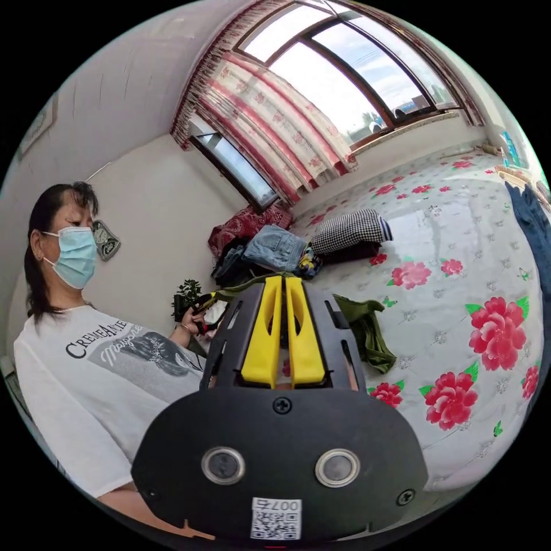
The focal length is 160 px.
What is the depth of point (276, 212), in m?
2.163
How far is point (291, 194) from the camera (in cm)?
194.0
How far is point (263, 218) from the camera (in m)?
2.063
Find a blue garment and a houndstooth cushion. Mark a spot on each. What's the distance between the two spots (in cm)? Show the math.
Blue garment: pixel (274, 247), depth ≈ 105.6 cm
Houndstooth cushion: pixel (364, 224), depth ≈ 68.5 cm
Gap across the image ≈ 44.3 cm
Depth gap = 105.6 - 68.5 = 37.1 cm
Distance = √(gap across the image² + depth gap²) = √(44.3² + 37.1²) = 57.8 cm
